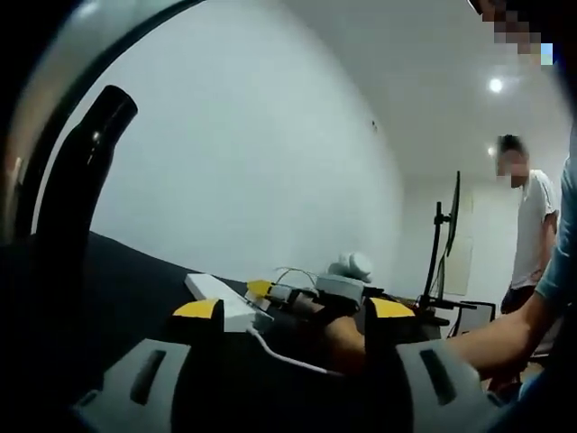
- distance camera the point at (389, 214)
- ~1.881m
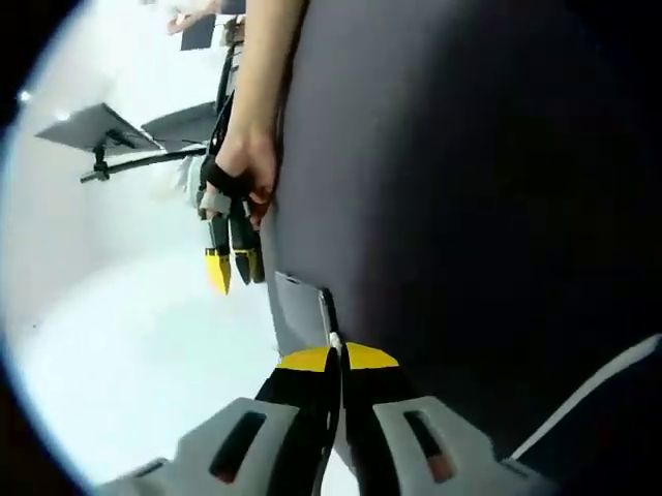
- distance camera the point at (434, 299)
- ~0.080m
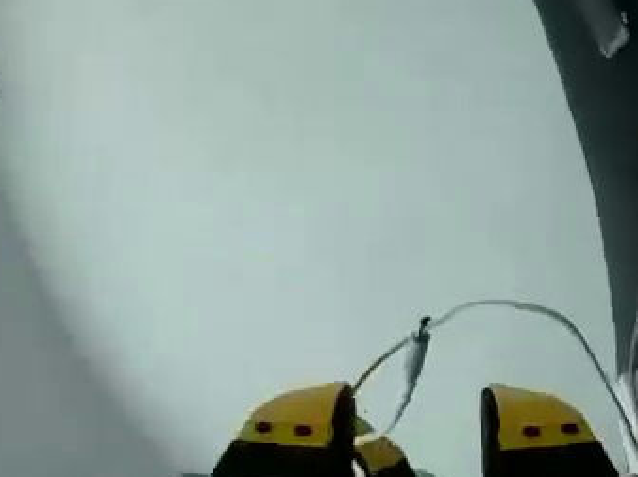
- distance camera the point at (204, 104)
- ~0.687m
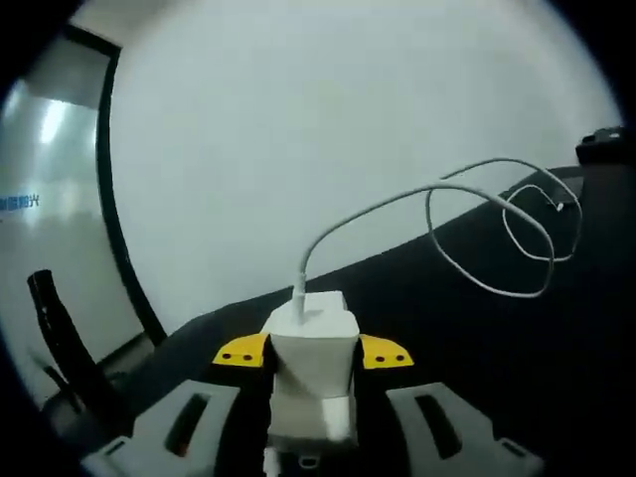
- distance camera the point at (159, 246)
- ~0.487m
